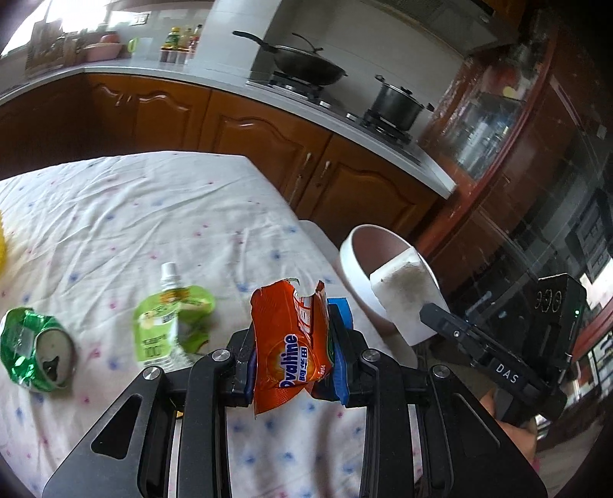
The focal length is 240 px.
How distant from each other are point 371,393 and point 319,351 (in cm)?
3.0

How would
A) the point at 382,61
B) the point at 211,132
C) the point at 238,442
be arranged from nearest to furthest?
the point at 238,442 < the point at 211,132 < the point at 382,61

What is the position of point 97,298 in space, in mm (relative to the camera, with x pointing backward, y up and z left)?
(-168, -46, 193)

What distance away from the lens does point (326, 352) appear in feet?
0.295

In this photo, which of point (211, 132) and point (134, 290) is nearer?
point (134, 290)

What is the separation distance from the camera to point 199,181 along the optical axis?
0.348 m

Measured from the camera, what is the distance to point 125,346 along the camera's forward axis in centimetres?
15.5

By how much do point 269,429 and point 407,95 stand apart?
1.045 metres

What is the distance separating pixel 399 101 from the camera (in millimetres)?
733

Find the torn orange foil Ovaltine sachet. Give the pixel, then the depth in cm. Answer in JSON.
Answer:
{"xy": [291, 341], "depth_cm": 9.1}

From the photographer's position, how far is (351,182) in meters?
0.779

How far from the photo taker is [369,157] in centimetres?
70.5

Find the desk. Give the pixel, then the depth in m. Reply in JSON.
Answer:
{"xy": [153, 214], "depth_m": 0.269}

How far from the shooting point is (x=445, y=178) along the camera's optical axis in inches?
28.38

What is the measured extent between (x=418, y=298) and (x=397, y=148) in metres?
0.761

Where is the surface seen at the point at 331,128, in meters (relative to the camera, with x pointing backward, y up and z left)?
(-0.661, 0.384, -0.113)

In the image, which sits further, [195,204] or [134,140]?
[134,140]

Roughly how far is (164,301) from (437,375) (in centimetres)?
20.8

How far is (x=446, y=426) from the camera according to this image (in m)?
0.042
